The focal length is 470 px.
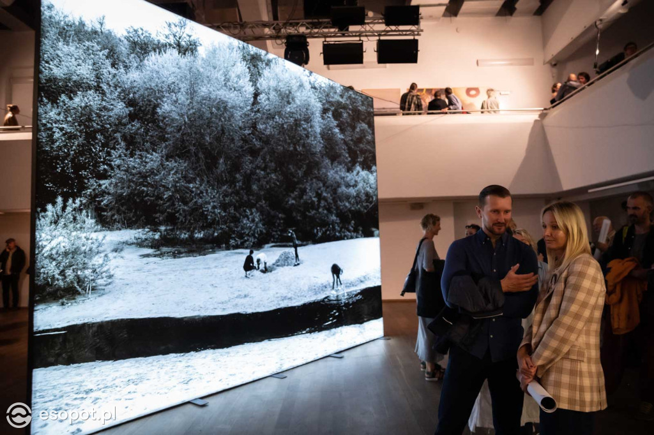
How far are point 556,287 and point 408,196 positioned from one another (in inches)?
315

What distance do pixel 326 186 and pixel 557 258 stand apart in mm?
4168

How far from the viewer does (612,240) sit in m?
4.88

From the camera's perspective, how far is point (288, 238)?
216 inches

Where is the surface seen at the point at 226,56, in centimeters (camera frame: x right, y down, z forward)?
(-103, -166, 480)

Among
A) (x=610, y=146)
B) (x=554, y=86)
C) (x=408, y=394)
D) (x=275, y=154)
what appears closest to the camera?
(x=408, y=394)

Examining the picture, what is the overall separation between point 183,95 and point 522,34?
35.7ft

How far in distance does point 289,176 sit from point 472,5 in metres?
8.97

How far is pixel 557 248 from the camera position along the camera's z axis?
2115 mm

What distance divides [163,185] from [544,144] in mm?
8393

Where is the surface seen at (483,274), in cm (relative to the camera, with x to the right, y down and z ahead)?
(75, 27, 223)

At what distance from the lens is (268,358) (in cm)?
503

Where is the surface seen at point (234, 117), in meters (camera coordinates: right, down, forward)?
(-0.97, -1.04, 4.85)

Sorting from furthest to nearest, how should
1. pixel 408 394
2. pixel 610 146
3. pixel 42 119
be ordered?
pixel 610 146, pixel 408 394, pixel 42 119

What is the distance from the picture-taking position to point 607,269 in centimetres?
398

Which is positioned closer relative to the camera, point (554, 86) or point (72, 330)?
point (72, 330)

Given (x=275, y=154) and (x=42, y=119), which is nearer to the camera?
(x=42, y=119)

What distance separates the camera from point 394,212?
1132 centimetres

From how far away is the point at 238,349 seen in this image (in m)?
4.70

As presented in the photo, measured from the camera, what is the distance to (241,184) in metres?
4.89

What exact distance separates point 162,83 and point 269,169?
1539mm

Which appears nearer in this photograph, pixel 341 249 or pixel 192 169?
pixel 192 169

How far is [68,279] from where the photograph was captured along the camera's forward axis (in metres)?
3.38
